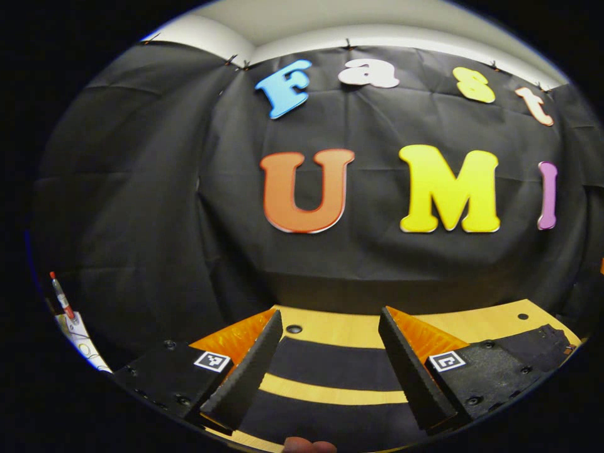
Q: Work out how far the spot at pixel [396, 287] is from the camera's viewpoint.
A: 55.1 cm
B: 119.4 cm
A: A: 55.1 cm
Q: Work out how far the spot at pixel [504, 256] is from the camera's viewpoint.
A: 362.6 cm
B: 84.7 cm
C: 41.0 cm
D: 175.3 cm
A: C: 41.0 cm
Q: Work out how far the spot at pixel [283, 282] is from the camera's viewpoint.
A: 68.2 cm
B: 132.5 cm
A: A: 68.2 cm
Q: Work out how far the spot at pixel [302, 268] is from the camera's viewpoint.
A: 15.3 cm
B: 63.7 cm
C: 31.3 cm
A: B: 63.7 cm
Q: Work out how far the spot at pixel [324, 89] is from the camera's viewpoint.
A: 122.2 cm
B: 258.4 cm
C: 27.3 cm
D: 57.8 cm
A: D: 57.8 cm
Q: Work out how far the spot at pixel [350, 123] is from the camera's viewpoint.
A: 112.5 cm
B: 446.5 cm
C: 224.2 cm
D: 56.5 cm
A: D: 56.5 cm
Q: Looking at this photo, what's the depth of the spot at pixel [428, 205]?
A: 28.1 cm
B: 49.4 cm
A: B: 49.4 cm
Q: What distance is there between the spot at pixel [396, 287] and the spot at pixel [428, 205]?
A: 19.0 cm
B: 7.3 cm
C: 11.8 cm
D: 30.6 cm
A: D: 30.6 cm
